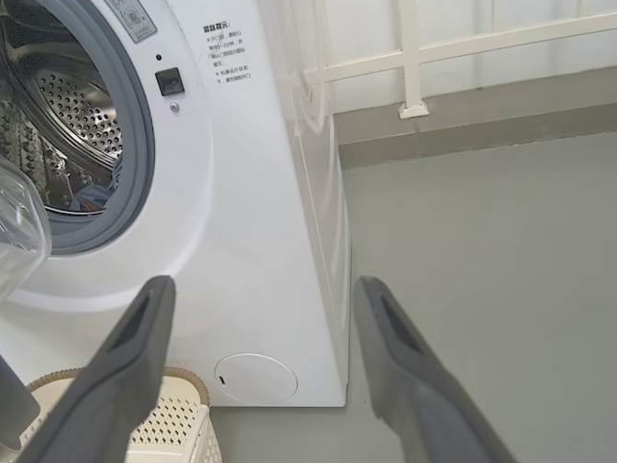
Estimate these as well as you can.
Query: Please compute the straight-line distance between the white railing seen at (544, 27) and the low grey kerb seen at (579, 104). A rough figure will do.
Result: 18cm.
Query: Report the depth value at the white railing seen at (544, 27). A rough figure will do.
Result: 102cm.
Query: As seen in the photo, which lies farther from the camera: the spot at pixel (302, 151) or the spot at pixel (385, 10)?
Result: The spot at pixel (385, 10).
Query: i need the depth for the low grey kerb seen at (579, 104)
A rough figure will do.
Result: 101cm.
